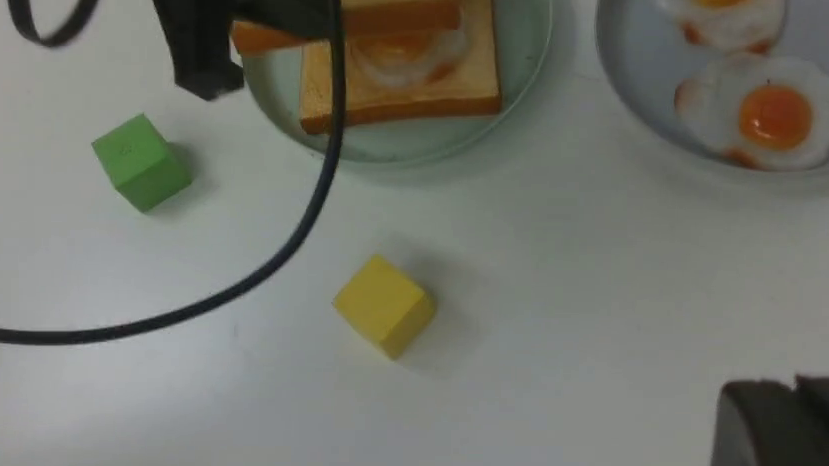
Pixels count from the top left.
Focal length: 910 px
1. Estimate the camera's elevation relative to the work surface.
About 45.8 cm
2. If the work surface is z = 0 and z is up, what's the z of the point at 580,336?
About 0.0 cm
